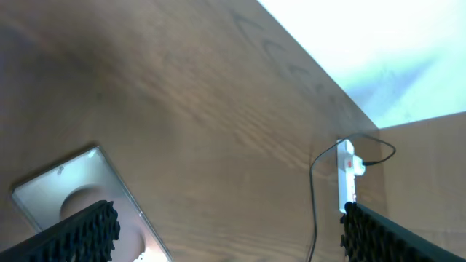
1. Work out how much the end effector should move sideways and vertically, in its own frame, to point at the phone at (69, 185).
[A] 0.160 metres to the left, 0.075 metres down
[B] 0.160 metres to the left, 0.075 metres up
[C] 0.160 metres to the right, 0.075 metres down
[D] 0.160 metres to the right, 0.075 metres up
A
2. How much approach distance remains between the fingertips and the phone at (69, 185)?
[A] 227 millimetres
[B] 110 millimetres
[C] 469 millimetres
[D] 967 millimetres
B
